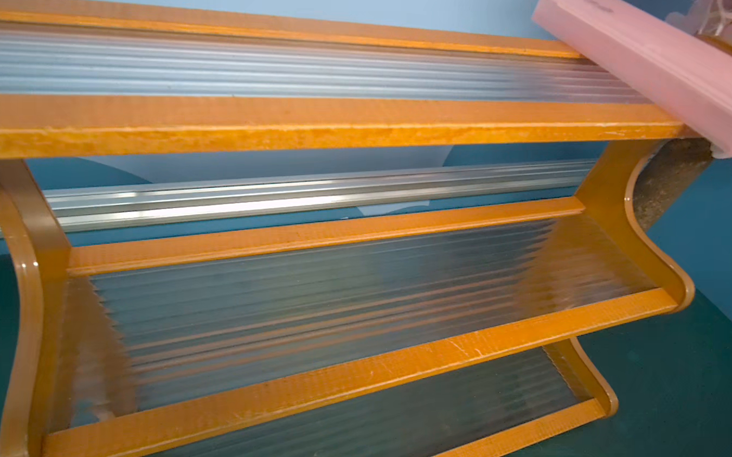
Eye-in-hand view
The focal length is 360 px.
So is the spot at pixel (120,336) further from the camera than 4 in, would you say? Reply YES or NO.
YES
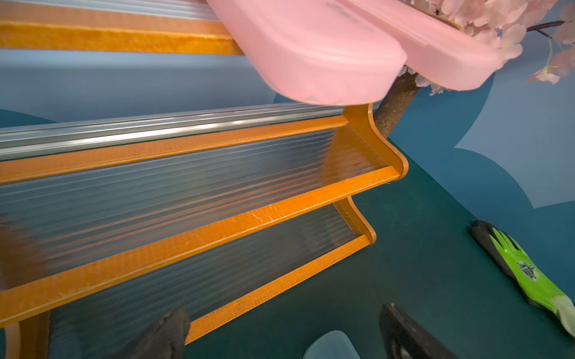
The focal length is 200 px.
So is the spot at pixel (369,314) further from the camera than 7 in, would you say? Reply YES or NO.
YES
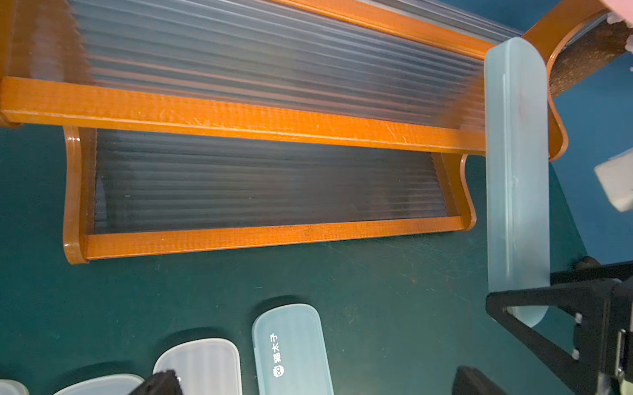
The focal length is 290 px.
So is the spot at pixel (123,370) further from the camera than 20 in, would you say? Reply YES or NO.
NO
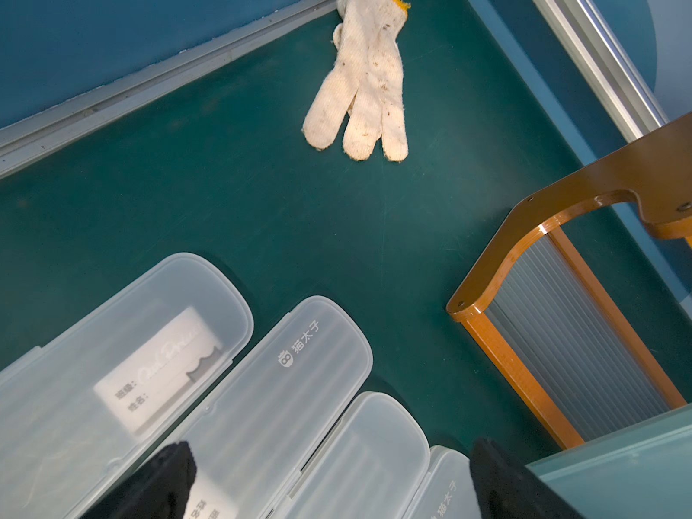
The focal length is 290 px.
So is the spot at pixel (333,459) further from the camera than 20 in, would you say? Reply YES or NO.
NO
